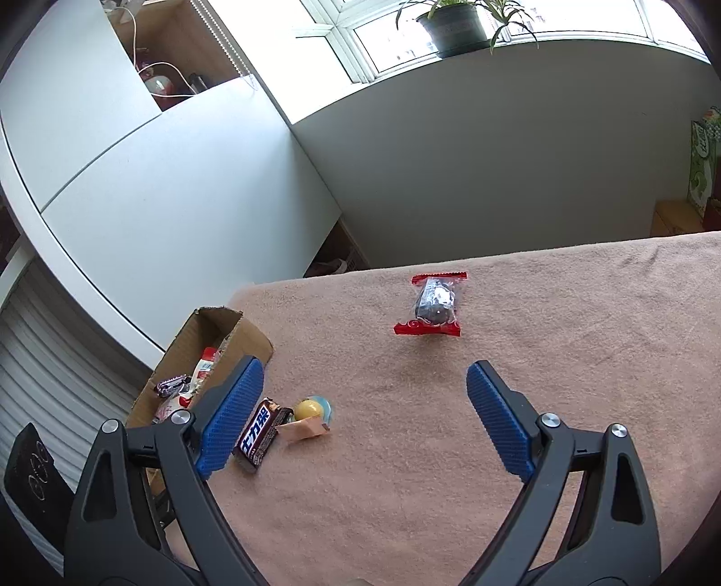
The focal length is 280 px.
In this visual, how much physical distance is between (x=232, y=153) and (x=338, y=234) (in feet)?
1.428

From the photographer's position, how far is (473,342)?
0.208 meters

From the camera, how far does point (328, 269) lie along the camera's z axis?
2.859ft

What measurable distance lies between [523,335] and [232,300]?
0.462 m

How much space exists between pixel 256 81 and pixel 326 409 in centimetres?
76.4

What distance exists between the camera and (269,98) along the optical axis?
595 mm

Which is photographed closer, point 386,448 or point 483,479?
point 483,479

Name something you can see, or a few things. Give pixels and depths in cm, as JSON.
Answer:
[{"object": "tabletop", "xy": [563, 361], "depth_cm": 15.7}, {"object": "chocolate bar", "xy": [259, 433], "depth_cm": 21.7}, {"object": "box", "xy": [234, 341], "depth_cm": 27.1}, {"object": "yellow sweet", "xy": [307, 412], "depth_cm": 21.7}]

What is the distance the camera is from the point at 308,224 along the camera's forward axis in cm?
71.0

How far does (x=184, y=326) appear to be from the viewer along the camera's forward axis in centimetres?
36.2

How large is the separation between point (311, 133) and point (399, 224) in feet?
1.185

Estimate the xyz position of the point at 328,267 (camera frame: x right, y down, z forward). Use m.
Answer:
(-0.104, -0.056, 0.872)

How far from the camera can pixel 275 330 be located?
1.153ft

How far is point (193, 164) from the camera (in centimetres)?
43.6

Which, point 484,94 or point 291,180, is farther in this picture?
point 291,180

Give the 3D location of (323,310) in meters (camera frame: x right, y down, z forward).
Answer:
(-0.045, 0.030, 0.326)

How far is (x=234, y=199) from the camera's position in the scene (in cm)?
52.2

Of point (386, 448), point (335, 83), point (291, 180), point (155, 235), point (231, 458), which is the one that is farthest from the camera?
point (335, 83)
